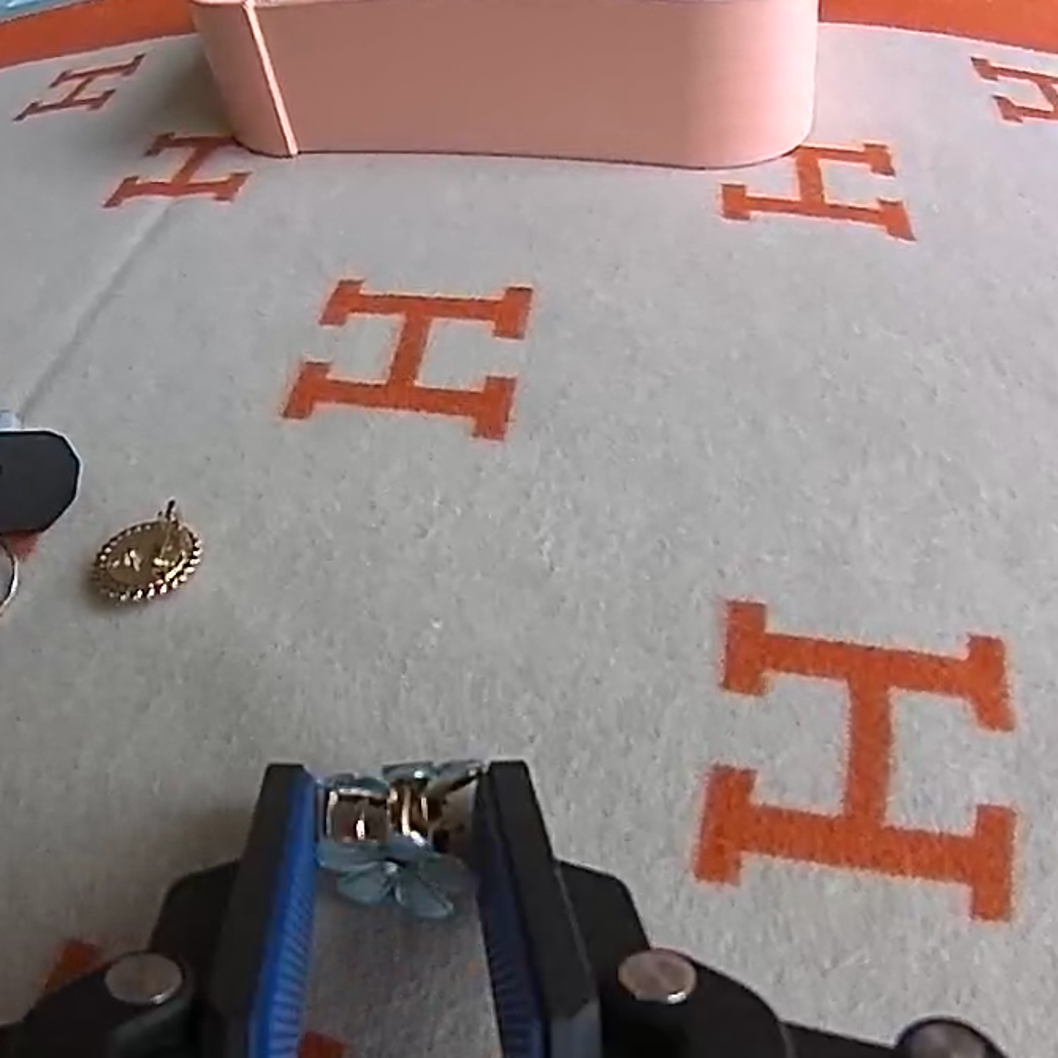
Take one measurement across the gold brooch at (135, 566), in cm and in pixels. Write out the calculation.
Real size ≈ 2.1 cm
Edge pixels: (95, 590), (195, 533)
Size in the image = √((195 − 95)² + (590 − 533)²) = 115 px
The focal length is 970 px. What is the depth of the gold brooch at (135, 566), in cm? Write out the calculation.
Distance = focal length × real size / size in the image = 970 × 2.1 / 115 = 17.7 cm
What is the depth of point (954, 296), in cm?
17.6
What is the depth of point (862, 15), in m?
0.27
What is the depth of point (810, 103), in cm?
21.7
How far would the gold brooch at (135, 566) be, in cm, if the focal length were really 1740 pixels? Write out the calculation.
Distance = focal length × real size / size in the image = 1740 × 2.1 / 115 = 31.8 cm
